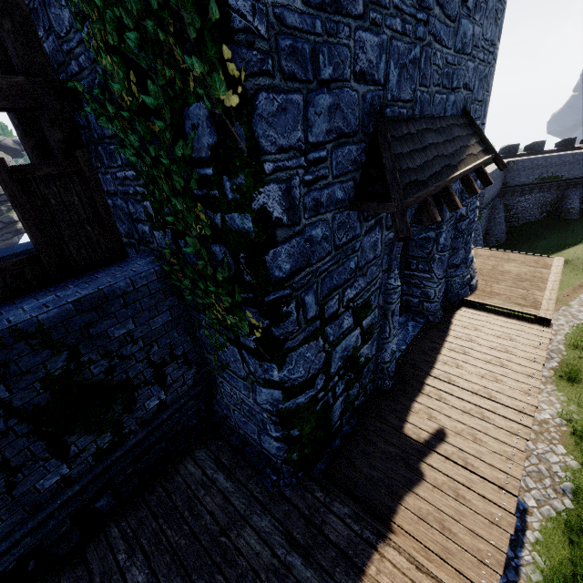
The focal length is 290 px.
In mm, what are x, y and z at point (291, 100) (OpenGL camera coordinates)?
(5, 1974, -3016)

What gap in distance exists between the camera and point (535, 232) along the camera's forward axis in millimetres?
31328

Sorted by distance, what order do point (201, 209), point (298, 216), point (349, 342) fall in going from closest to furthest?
1. point (201, 209)
2. point (298, 216)
3. point (349, 342)

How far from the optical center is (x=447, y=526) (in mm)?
4543

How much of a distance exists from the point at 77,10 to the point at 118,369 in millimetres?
4597

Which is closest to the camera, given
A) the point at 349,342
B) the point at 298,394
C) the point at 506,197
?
the point at 298,394

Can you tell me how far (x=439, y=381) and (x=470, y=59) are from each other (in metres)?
7.43

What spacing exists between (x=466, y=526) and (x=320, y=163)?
581 centimetres

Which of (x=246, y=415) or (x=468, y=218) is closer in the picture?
(x=246, y=415)

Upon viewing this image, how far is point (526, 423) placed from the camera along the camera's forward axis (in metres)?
5.90

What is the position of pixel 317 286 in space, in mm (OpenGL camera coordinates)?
(372, 72, -4176)

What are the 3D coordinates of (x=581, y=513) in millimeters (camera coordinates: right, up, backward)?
(9036, -6908, -9078)

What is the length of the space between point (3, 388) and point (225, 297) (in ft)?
8.80

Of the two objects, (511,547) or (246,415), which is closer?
(246,415)

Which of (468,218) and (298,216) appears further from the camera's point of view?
(468,218)

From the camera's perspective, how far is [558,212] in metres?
32.8

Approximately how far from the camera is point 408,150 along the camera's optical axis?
15.1ft

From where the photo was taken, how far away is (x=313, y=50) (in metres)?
3.07

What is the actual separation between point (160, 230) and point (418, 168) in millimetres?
4187

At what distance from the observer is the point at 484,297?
32.2ft

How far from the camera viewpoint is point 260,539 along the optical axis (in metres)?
4.57

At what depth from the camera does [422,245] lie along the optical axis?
8.38 meters

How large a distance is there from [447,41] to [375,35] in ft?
9.20
